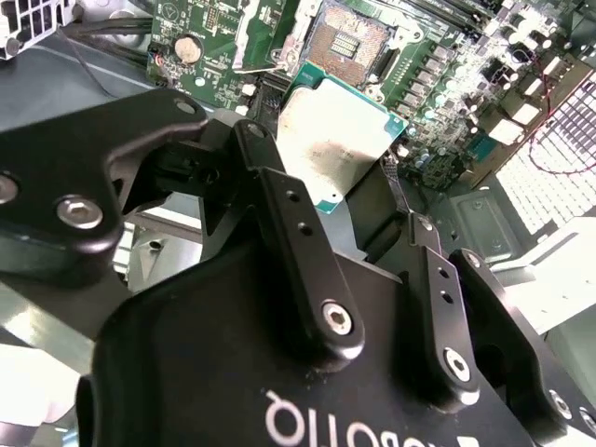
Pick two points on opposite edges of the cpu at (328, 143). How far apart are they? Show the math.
Actual span ≈ 4.3 cm
Opposite edges: (280, 113), (368, 168)
Span in pixels = √((368 − 280)² + (168 − 113)²) = 104 px
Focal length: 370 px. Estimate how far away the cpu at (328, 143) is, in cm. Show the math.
Distance from the camera = focal length × actual span / span in pixels = 370 × 4.3 / 104 = 15.3 cm
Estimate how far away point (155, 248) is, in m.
0.440
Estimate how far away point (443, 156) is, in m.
0.354
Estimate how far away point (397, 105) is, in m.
0.317
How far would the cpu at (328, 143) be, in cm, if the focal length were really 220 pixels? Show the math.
Distance from the camera = focal length × actual span / span in pixels = 220 × 4.3 / 104 = 9.1 cm
